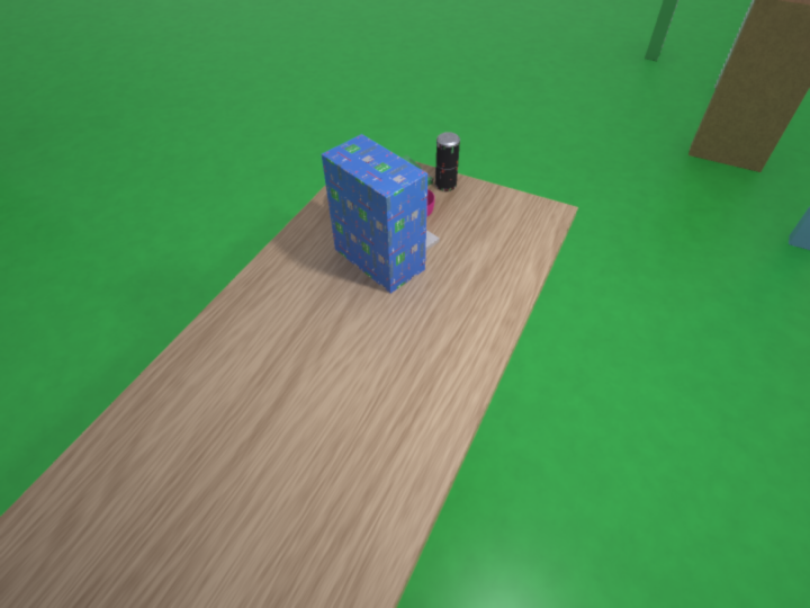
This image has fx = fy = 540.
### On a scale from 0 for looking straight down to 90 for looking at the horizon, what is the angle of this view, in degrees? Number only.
41

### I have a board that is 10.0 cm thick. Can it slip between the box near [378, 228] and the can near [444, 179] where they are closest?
Yep.

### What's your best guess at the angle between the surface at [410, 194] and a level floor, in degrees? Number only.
90

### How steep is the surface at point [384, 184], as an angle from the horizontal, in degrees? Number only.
0

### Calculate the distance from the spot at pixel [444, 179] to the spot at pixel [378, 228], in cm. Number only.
36.2

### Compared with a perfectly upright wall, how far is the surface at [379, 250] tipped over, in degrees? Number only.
0

